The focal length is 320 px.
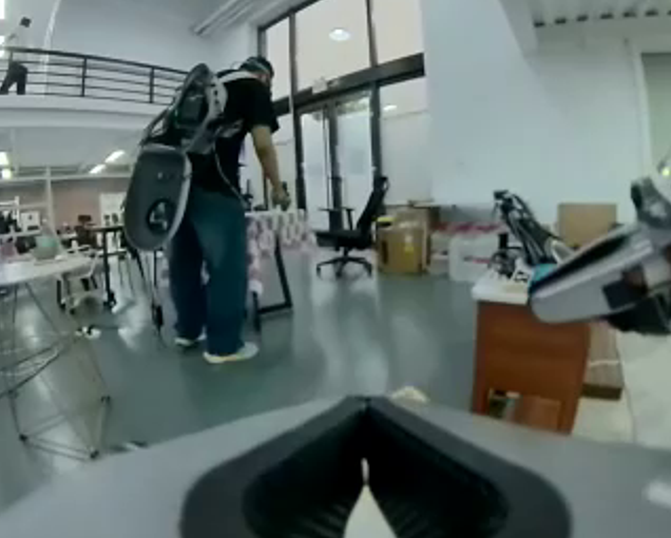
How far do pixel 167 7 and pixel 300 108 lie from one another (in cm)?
378.0

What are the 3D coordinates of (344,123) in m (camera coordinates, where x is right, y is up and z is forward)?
(0.136, 2.301, 4.723)

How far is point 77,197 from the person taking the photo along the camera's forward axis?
628.6cm

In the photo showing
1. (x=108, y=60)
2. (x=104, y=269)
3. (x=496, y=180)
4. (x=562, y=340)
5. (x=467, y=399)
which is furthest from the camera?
(x=108, y=60)

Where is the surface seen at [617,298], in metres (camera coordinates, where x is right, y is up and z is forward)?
(0.195, -0.025, 0.177)

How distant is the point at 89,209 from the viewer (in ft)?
21.534

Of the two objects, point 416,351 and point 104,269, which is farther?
point 104,269

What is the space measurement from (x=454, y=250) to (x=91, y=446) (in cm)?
312.5

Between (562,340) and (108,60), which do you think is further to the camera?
(108,60)

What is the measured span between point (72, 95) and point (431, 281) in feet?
19.999

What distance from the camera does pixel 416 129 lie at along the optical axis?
13.187 ft

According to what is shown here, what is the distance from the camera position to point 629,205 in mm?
2508

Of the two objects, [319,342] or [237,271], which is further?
[319,342]

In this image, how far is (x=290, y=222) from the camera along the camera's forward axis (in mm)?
2179

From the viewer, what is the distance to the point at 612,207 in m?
2.577

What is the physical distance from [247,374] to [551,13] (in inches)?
162.45

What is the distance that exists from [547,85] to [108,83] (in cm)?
685.0

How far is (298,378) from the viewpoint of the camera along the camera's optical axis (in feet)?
5.108

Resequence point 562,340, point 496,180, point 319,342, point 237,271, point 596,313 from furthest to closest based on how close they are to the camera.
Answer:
1. point 496,180
2. point 319,342
3. point 237,271
4. point 562,340
5. point 596,313

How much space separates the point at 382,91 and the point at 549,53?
2313 millimetres

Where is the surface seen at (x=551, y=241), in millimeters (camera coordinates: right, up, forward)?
(812, 93, 1052)

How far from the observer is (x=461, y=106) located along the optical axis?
334.4cm

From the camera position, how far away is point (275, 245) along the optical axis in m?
1.996
